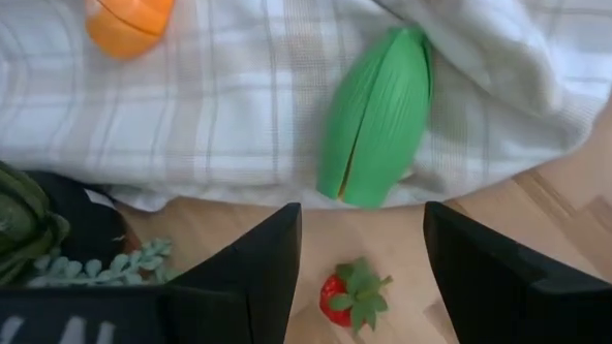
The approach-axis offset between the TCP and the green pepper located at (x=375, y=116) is 5.0 cm.
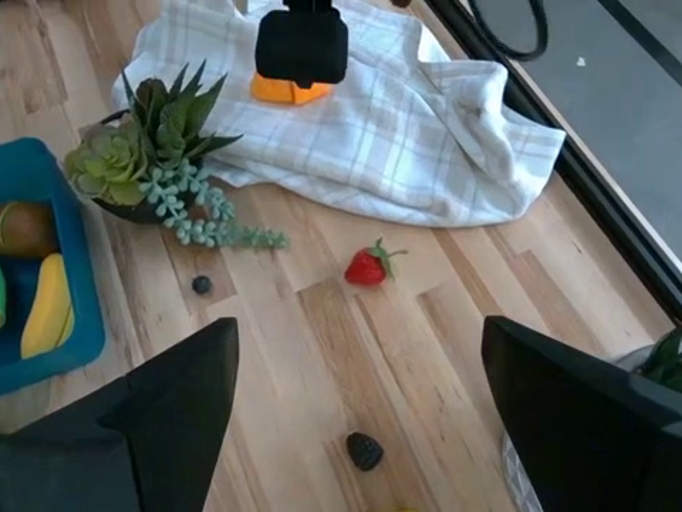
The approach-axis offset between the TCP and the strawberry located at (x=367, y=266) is 25.3 cm.
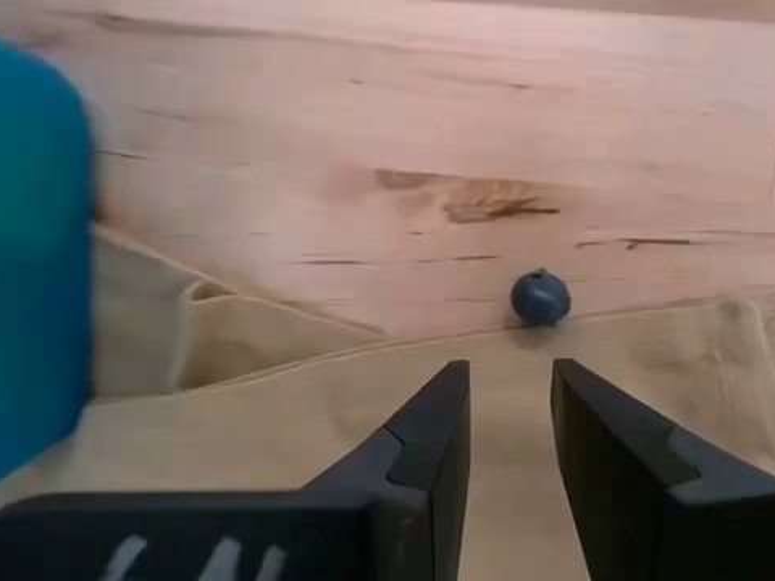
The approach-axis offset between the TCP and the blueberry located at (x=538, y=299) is 3.2 cm.
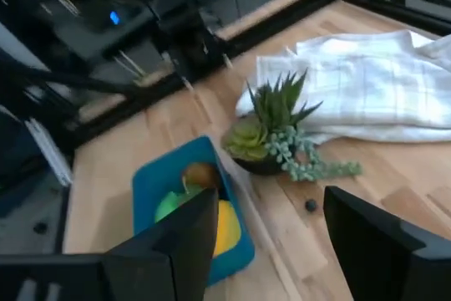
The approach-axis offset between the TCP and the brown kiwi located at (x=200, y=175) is 24.2 cm.
